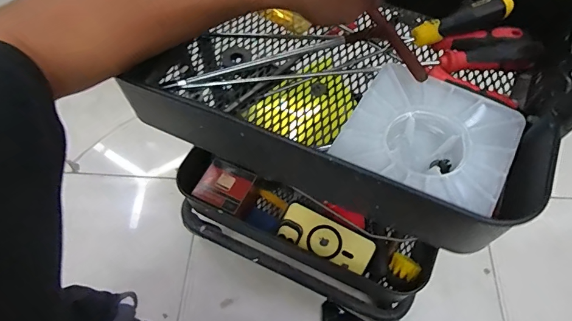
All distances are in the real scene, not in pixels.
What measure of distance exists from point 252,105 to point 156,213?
0.480m

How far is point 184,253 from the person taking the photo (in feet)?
2.556

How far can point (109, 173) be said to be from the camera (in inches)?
35.33

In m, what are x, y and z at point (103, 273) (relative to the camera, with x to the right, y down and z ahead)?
(-0.359, 0.224, 0.758)

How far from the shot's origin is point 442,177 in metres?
0.349

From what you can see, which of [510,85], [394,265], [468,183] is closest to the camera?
[468,183]

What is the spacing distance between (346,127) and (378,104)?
44 millimetres

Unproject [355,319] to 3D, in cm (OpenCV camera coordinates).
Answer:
(12.6, 29.0, 70.0)

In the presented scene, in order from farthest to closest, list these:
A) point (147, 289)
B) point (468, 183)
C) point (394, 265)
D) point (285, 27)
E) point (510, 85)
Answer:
1. point (147, 289)
2. point (394, 265)
3. point (285, 27)
4. point (510, 85)
5. point (468, 183)

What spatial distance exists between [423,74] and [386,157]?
9.7 centimetres

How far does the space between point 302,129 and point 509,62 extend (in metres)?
0.240

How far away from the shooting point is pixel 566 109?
1.033ft

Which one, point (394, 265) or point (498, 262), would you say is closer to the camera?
point (394, 265)

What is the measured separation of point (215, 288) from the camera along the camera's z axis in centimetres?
74.9

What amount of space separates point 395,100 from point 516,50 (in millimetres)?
152

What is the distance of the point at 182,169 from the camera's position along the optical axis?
2.055ft

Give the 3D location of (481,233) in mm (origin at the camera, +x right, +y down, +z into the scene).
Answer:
(179, 67, 353)

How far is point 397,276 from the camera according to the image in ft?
1.918

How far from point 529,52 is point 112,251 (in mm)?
775

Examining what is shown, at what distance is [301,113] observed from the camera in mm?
434

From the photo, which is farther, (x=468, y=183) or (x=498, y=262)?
(x=498, y=262)

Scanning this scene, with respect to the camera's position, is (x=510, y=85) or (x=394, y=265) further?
(x=394, y=265)

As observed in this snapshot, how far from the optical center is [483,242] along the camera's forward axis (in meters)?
0.350
